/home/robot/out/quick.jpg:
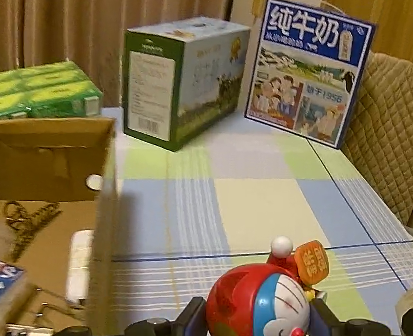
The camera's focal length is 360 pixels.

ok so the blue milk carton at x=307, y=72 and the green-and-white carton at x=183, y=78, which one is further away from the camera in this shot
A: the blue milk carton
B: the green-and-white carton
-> A
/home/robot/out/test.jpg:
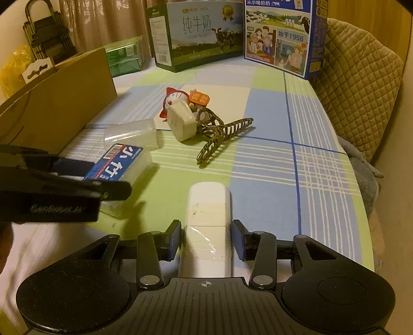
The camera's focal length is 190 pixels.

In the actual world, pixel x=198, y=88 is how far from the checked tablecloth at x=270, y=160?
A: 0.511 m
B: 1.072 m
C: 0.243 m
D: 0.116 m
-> C
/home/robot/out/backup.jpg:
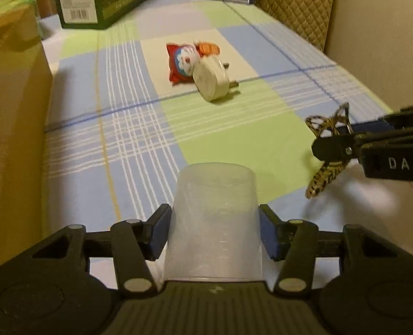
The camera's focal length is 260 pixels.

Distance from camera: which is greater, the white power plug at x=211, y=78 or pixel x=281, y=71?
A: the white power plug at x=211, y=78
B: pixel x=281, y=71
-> B
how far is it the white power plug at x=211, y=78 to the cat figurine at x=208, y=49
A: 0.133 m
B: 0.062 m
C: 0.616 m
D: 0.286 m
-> B
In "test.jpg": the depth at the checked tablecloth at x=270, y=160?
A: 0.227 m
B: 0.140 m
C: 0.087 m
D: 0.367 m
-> A
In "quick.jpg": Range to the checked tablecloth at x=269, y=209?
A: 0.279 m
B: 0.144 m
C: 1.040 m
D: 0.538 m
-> D
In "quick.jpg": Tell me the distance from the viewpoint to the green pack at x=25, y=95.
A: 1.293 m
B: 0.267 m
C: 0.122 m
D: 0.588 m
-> D
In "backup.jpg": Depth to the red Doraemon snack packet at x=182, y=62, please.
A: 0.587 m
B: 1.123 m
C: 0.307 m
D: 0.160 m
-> C
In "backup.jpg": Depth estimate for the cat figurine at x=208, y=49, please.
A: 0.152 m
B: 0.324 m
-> B
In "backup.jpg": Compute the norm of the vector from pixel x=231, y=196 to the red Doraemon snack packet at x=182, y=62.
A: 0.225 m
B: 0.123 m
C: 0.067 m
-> A
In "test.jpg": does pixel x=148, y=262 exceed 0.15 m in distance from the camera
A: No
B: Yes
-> A
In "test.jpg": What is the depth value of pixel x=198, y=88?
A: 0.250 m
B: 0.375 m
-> B
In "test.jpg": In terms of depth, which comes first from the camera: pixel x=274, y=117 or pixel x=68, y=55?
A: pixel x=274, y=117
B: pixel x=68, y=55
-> A
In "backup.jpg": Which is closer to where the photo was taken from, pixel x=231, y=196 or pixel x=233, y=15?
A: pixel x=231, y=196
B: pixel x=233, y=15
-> A
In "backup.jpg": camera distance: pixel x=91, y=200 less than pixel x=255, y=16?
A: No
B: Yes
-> B
